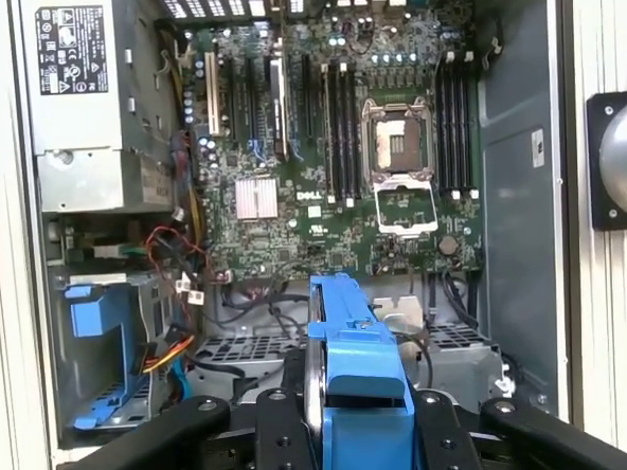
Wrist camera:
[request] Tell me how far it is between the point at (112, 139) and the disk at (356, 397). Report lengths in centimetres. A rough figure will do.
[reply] Straight line: 29 cm.
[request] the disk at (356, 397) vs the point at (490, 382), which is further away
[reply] The point at (490, 382), it's more distant.
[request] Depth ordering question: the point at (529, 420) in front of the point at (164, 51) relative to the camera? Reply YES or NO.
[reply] YES
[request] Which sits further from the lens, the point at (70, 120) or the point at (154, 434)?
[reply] The point at (70, 120), it's more distant.
